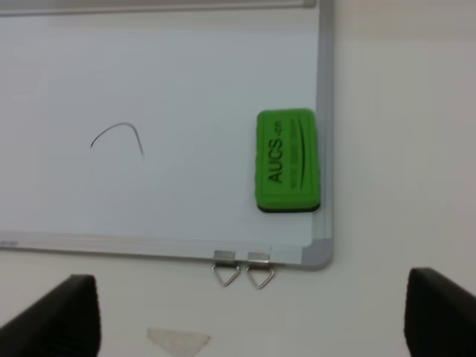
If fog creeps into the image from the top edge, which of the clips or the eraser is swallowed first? The eraser
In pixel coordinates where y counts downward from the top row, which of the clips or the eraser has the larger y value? The clips
